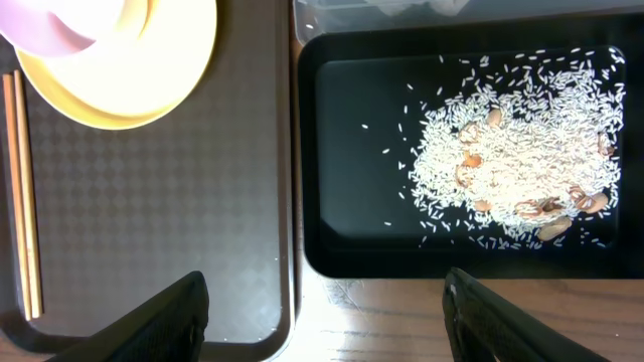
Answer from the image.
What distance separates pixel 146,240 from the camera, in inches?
The camera is 12.2 in from pixel 146,240.
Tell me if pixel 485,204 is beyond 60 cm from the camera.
no
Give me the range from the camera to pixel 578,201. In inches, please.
Pixel 578,201 sits about 10.6 in away.
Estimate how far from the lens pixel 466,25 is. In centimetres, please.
Somewhere near 24.0 cm.
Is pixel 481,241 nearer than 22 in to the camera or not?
yes
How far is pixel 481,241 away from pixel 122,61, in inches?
About 14.0 in, straight-line.
